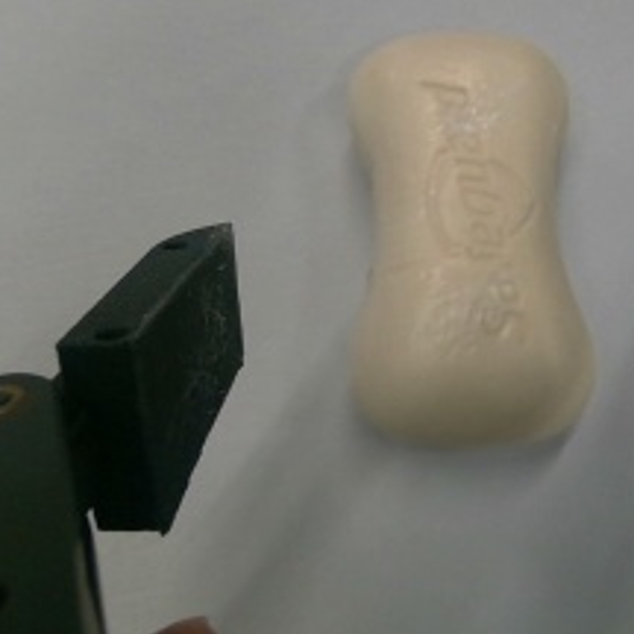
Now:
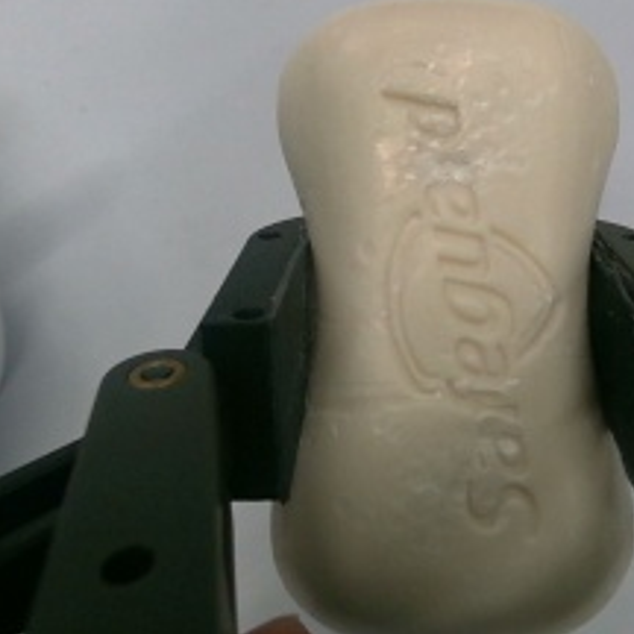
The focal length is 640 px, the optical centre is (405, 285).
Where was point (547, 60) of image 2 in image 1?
moved
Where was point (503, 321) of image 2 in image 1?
moved
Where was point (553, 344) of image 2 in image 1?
moved
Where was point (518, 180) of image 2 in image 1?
moved
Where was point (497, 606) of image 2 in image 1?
moved
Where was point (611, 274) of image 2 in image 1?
on the gripper
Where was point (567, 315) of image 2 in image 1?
moved
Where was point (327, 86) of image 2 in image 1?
moved
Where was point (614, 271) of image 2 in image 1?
on the gripper
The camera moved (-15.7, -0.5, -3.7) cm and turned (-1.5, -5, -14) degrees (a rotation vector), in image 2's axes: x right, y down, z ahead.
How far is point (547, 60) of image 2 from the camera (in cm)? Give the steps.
In image 1: it moved, so can't triangulate
Depth by eye: about 7.7 cm
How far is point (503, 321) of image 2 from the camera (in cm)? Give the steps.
In image 1: it moved, so can't triangulate
Depth by eye: about 7.7 cm
